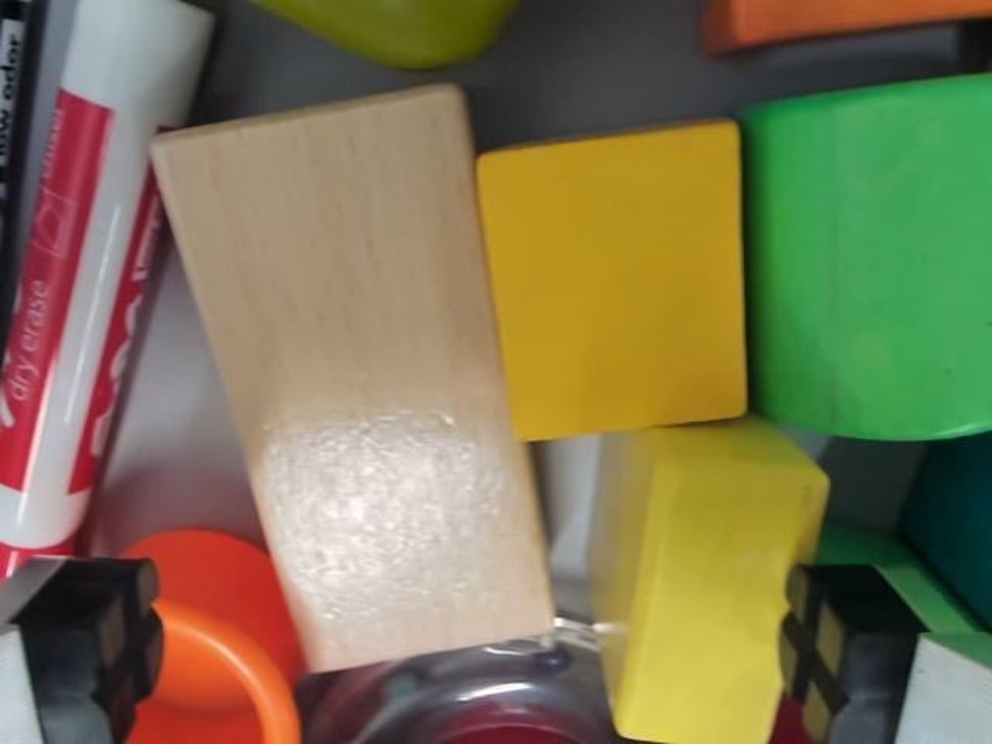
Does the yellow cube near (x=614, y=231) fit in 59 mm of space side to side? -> yes
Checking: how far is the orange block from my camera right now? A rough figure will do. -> roughly 109 mm
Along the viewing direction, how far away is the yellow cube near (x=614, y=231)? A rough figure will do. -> roughly 104 mm
